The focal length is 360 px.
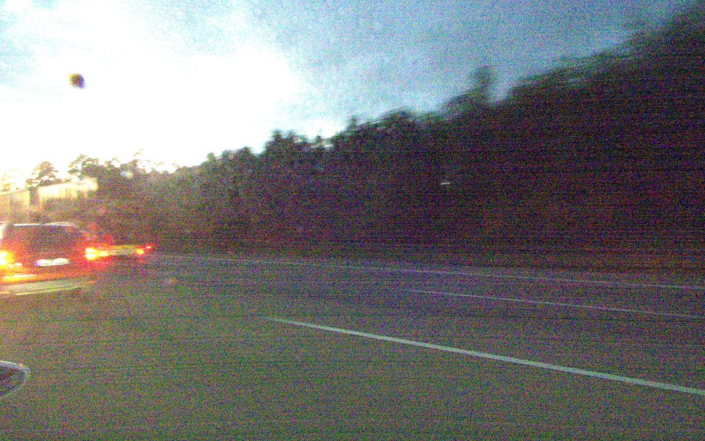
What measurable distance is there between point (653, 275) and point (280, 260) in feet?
48.1

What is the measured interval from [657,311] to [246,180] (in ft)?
170

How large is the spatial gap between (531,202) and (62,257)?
25.6m

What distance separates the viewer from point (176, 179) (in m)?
57.6

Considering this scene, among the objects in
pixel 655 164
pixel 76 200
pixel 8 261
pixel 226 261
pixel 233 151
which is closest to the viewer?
pixel 8 261

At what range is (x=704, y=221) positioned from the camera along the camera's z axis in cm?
2569

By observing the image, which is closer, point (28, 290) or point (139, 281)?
point (28, 290)

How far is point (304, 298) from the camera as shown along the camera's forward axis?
7.90m

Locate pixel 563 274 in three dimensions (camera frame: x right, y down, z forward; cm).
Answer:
(708, 174, 1219)

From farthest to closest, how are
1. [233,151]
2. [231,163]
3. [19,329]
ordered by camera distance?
[233,151] → [231,163] → [19,329]

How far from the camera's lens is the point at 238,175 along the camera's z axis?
58.3m

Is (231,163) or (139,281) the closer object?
(139,281)

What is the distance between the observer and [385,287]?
9513mm

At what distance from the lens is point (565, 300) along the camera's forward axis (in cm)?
774

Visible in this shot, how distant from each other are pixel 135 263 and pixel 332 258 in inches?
364

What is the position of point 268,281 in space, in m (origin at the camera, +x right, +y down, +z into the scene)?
(-2.46, 1.71, 10.58)

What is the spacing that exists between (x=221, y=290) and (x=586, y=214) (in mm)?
23397

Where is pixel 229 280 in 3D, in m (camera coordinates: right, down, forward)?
(-3.64, 1.72, 10.73)

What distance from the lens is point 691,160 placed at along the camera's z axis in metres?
29.3

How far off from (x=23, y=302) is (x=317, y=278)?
22.4 feet

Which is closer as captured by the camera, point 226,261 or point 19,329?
point 19,329

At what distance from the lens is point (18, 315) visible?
6038 mm

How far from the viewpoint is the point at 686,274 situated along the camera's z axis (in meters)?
11.8
